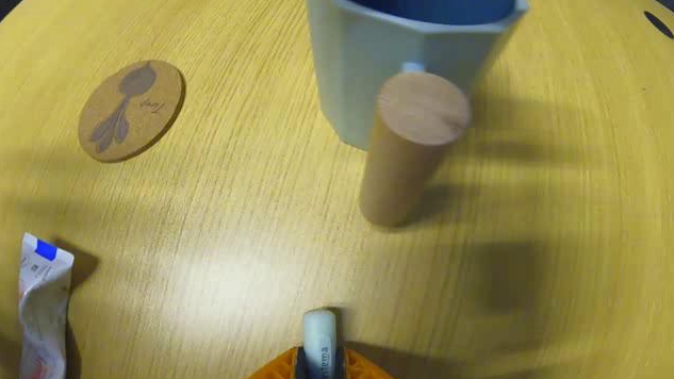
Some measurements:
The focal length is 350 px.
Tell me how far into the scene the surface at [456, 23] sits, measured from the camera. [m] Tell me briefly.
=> It's about 0.135 m away.
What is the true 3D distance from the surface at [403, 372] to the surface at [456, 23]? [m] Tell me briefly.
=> Around 0.186 m.
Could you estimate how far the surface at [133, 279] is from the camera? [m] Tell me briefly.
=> 0.159 m or so.
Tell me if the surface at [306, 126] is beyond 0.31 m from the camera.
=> no
